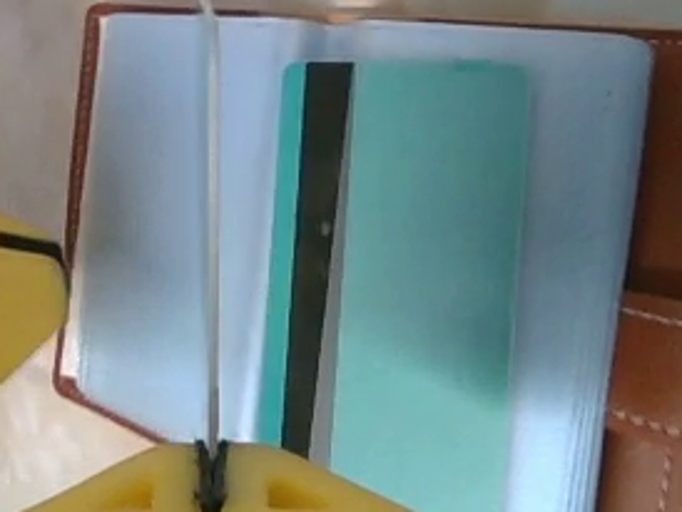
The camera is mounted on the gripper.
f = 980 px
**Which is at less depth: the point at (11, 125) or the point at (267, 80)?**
The point at (267, 80)

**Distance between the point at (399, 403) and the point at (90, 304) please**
Around 9 centimetres

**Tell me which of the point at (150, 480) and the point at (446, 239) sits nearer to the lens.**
The point at (150, 480)

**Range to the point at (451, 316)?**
Around 17 centimetres

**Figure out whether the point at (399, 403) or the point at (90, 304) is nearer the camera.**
The point at (399, 403)

